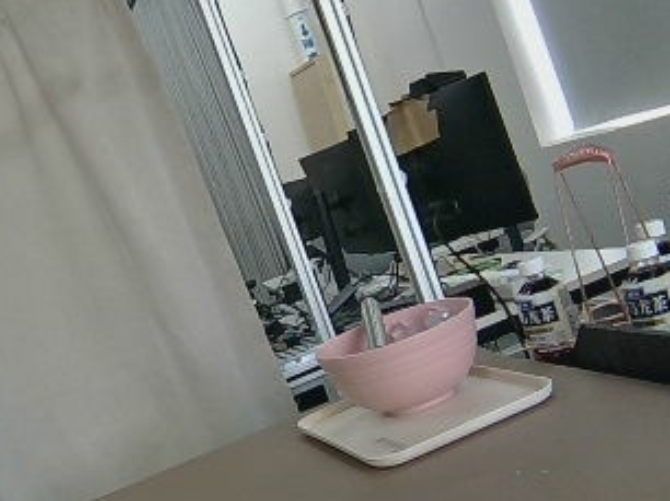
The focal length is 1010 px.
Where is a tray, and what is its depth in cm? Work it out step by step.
Pixel: (493, 394)
Endpoints: (326, 443), (550, 386)
Span in pixels = √((550 − 326)² + (443 − 386)²) = 231 px
Real span ≈ 25.4 cm
Distance = focal length × real span / span in pixels = 1010 × 25.4 / 231 = 111.1 cm
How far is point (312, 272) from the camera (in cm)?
200.6
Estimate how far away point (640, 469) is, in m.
0.802
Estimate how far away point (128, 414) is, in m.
1.938
